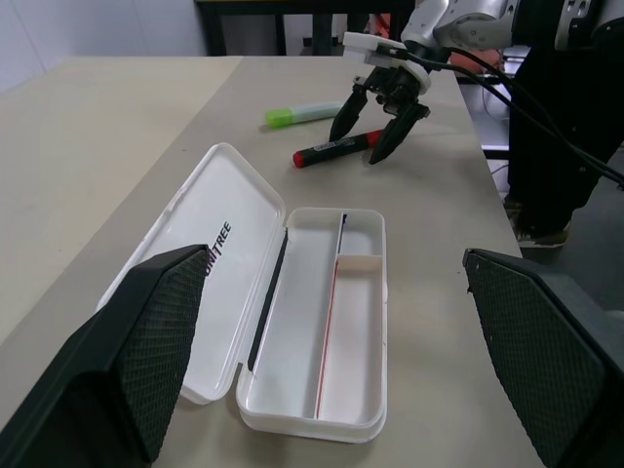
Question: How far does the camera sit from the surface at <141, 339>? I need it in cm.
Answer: Approximately 6.4 centimeters.

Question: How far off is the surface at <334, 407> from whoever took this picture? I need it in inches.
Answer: Approximately 8.7 inches.

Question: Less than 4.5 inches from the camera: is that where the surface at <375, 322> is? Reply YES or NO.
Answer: NO.

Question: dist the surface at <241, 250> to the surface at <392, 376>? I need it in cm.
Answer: Approximately 13.3 centimeters.

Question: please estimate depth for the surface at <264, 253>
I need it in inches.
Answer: Approximately 11.8 inches.

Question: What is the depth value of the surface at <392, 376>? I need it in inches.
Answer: Approximately 9.2 inches.

